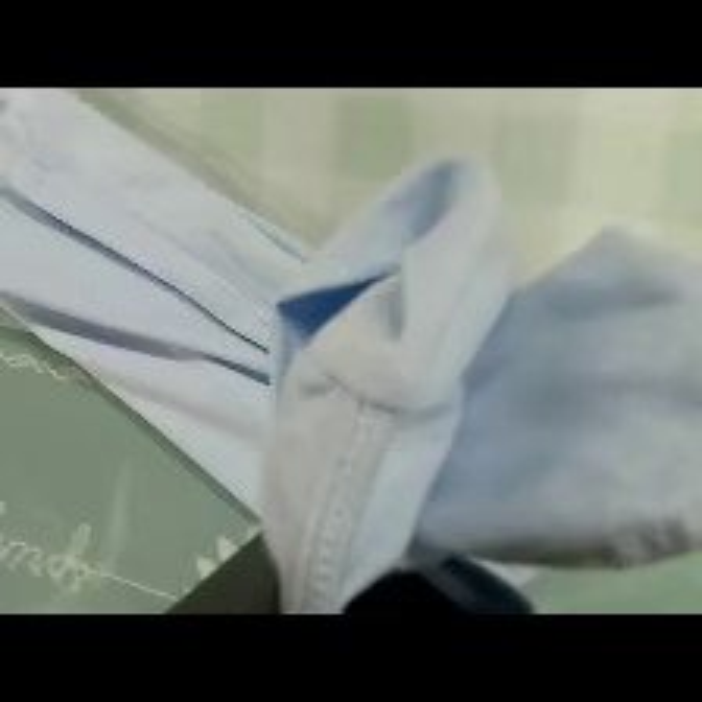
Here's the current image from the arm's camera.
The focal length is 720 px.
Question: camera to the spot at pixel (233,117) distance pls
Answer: Looks like 0.398 m.

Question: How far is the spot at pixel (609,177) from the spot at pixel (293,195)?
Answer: They're about 0.159 m apart.

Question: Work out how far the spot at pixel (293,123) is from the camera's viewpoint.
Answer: It's roughly 0.387 m from the lens.

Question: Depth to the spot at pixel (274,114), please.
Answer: Close to 0.390 m.

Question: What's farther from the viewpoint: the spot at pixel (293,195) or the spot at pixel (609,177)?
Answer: The spot at pixel (293,195) is deeper.

